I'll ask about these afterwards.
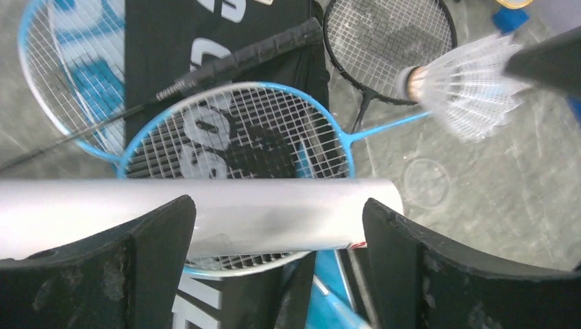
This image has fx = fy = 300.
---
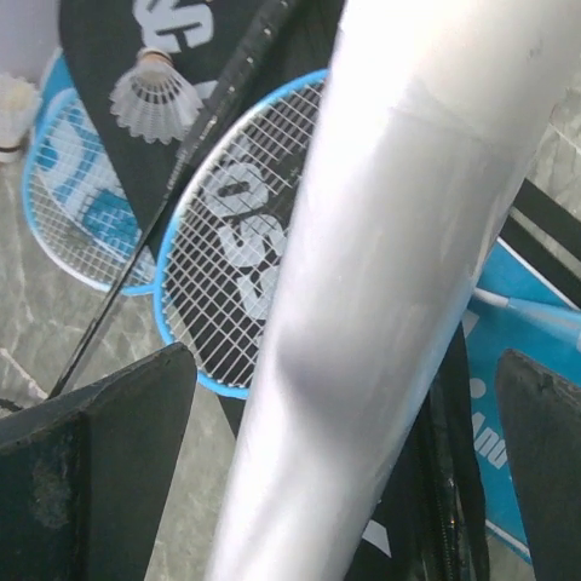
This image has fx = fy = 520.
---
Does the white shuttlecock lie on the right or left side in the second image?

left

